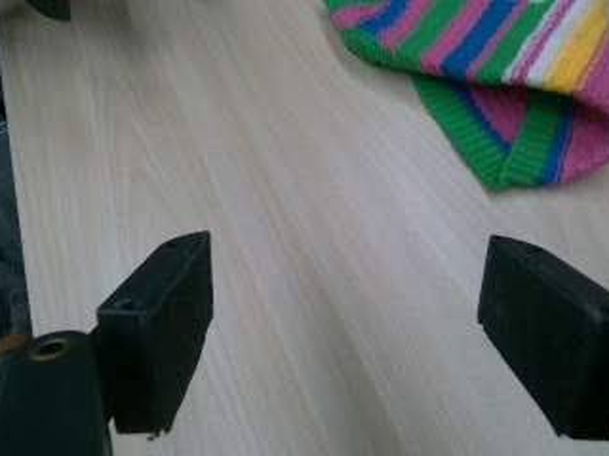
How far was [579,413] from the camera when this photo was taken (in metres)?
0.068

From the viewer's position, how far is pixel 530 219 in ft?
0.623

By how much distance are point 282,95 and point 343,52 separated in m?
0.049

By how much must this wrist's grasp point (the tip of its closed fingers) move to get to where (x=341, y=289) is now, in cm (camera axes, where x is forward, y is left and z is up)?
(7.4, -0.7, -2.1)

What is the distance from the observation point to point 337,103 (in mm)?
237

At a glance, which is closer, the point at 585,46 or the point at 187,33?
the point at 585,46

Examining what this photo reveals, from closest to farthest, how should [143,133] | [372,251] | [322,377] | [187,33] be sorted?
[322,377], [372,251], [143,133], [187,33]

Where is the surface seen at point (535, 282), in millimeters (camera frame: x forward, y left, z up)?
(79, -44, -10)

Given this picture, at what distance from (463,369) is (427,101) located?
0.463 ft

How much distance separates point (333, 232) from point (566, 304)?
13.3 cm

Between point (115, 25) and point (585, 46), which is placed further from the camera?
point (115, 25)

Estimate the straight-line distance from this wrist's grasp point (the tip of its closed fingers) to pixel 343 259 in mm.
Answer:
82

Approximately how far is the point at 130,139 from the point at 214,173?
6.2cm

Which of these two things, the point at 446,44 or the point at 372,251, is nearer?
the point at 372,251

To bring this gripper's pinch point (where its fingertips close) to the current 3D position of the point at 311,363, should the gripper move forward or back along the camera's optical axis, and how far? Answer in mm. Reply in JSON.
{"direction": "forward", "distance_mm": 61}

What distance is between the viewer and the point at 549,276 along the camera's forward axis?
0.076m

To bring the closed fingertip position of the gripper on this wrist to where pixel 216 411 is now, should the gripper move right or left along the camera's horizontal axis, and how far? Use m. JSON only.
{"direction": "left", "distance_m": 0.046}

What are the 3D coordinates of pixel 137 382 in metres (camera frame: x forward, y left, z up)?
(0.063, 0.025, -0.024)

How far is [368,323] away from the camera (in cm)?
17.8

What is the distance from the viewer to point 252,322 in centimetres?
18.5

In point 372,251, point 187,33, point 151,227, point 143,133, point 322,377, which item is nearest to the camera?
point 322,377

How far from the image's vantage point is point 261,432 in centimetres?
16.3

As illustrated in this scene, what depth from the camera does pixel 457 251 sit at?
0.187 metres

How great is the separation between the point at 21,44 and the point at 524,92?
1.118 ft

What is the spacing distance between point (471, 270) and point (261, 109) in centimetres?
14.6

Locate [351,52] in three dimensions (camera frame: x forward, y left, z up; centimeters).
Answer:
(25.5, -2.9, 10.9)

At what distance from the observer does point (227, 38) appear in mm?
277
